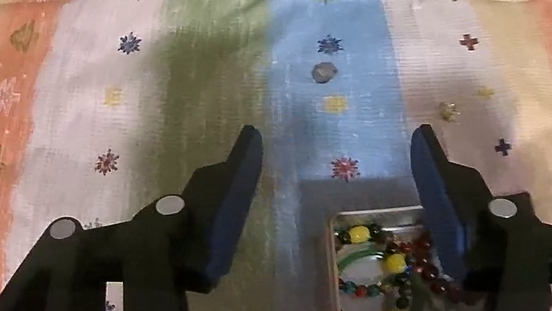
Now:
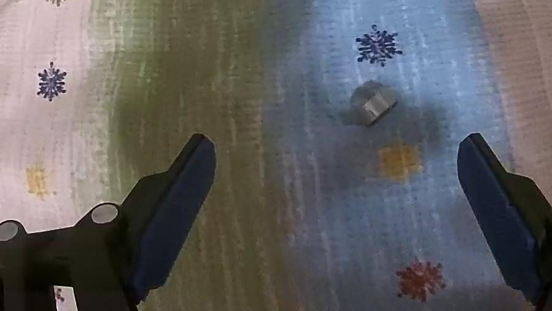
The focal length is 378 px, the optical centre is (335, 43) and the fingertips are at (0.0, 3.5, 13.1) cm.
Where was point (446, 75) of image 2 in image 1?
[366, 63]
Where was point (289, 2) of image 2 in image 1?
[282, 18]
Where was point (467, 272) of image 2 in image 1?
[374, 169]
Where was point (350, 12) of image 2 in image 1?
[316, 27]
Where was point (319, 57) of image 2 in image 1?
[297, 47]
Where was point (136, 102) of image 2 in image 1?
[189, 59]
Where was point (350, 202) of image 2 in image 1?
[307, 120]
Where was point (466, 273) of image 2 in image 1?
[373, 169]
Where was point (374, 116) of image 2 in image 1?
[324, 79]
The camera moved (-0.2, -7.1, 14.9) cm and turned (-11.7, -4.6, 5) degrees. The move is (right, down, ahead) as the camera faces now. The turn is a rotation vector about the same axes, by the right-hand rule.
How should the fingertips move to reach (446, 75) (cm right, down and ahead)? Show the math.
In image 1: (366, 63)
Lens distortion: small
With the camera's turn undone = (366, 63) rotated by (11.7, 4.6, -5) degrees = (396, -19)
Parallax in y = -19 - 75 = -94 px
Pixels from centre = -19 - 43 = -62 px
Depth = (focal length × move down - pixels from centre × move ahead) / parallax = (378 × (-7.1) - (-62) × 14.9) / (-94) = (-2683.8 - (-923.8)) / (-94) = -1760 / (-94) = 18.7 cm
Right of the camera ≈ 5.6 cm
Down from the camera ≈ 1.7 cm
From the fingertips = (right, down, depth) - fingertips = (5.6, 1.7, 18.7) - (0.0, 3.5, 13.1) = (5.6, -1.8, 5.6) cm
Is that point where the fingertips would close? no
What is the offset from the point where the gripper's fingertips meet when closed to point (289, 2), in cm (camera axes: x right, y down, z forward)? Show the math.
In image 1: (282, 18)
Lens distortion: small
With the camera's turn undone = (282, 18) rotated by (11.7, 4.6, -5) degrees = (306, -58)
Parallax in y = -58 - 2 = -60 px
Pixels from centre = -58 - 43 = -101 px
Depth = (focal length × move down - pixels from centre × move ahead) / parallax = (378 × (-7.1) - (-101) × 14.9) / (-60) = (-2683.8 - (-1504.9)) / (-60) = -1178.9 / (-60) = 19.6 cm
Right of the camera = (x - centre x) × depth / focal length = (289 - 335) × 19.6 / 378 = -2.4 cm
Down from the camera = (y - centre y) × depth / focal length = (2 - 43) × 19.6 / 378 = -2.1 cm
From the fingertips = (right, down, depth) - fingertips = (-2.4, -2.1, 19.6) - (0.0, 3.5, 13.1) = (-2.4, -5.6, 6.5) cm
Is that point where the fingertips would close? no
